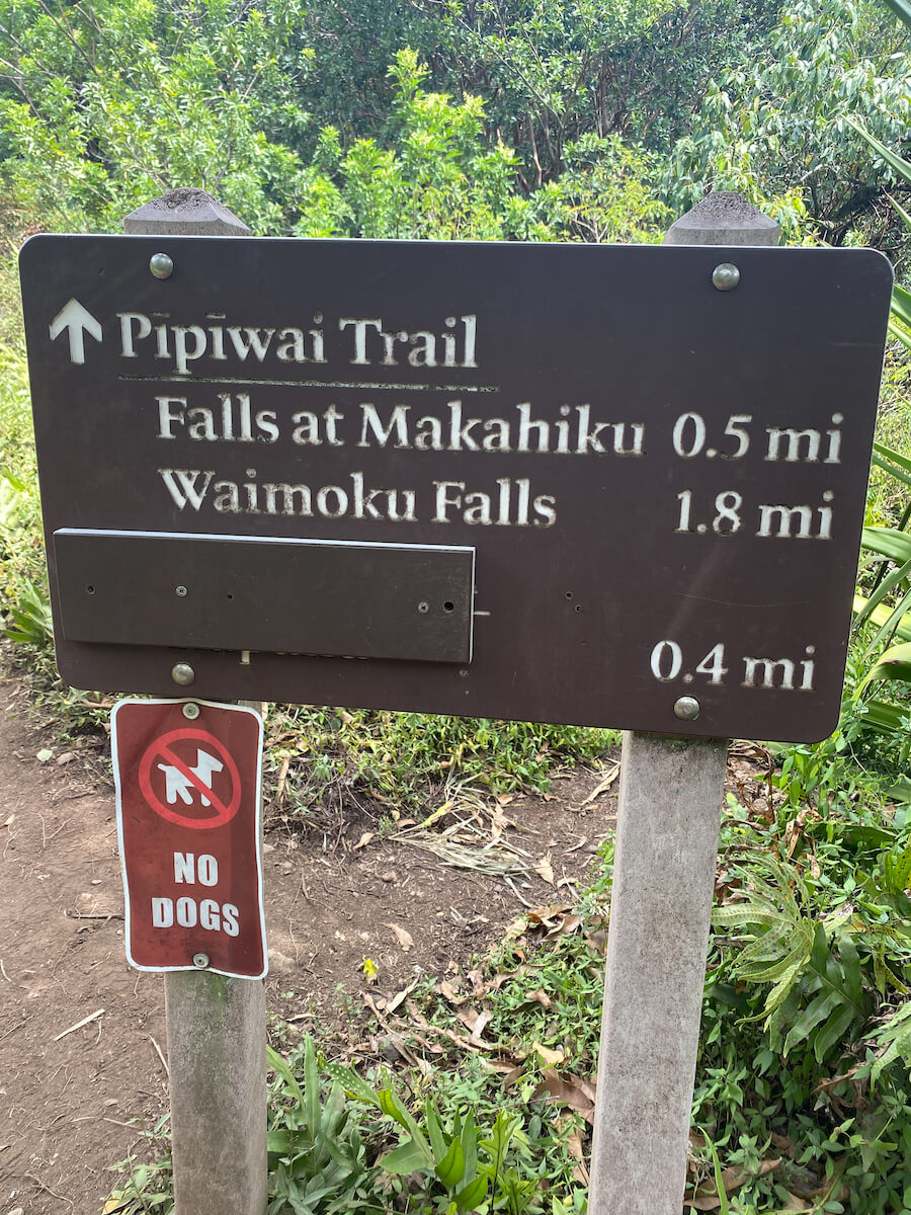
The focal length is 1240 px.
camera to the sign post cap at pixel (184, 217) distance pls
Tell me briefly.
It's roughly 100.9 centimetres from the lens.
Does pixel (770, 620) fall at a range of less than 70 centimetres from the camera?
No.
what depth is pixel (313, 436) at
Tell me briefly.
99.3 centimetres from the camera.
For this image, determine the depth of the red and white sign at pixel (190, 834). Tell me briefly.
Depth: 114.2 centimetres.
